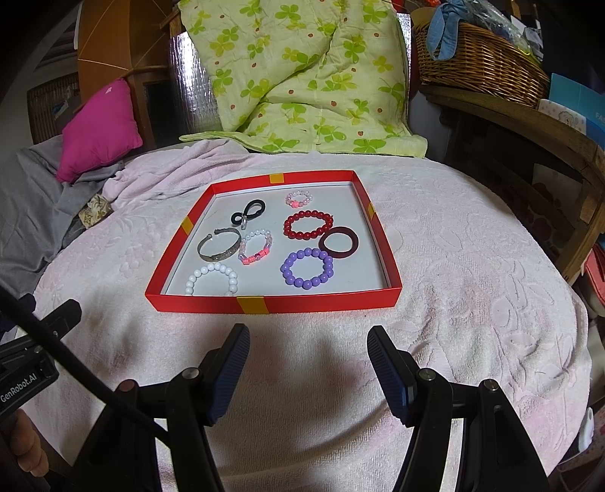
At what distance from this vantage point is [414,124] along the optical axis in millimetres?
786

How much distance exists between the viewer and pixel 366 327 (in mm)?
205

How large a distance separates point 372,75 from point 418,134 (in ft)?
1.122

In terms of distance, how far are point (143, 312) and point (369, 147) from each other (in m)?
0.637

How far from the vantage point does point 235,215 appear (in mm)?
308

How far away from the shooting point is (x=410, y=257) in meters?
0.273

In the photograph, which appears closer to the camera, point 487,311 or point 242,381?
point 242,381

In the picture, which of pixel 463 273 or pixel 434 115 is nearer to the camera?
pixel 463 273

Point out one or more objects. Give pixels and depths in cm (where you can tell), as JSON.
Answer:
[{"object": "shallow red tray", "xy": [265, 305], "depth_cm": 21.0}, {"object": "purple bead bracelet", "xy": [306, 269]}, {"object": "silver cuff", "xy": [220, 245], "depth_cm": 29.7}, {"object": "green clover-print quilt", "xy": [302, 75], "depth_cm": 64.6}, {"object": "wicker basket", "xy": [480, 64]}, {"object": "red bead bracelet", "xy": [307, 225]}]

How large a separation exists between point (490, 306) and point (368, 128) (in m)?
0.673

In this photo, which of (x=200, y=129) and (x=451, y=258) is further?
(x=200, y=129)

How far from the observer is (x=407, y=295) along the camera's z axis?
231 millimetres

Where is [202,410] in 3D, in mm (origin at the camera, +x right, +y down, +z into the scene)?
(-34, 47, 60)

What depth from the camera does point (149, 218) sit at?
0.399 metres

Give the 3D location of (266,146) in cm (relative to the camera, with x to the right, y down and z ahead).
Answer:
(-12.2, -36.1, 62.2)

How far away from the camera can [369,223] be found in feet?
0.994

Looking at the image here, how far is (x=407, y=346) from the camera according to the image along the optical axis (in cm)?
18.9

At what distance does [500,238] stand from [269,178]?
429 mm
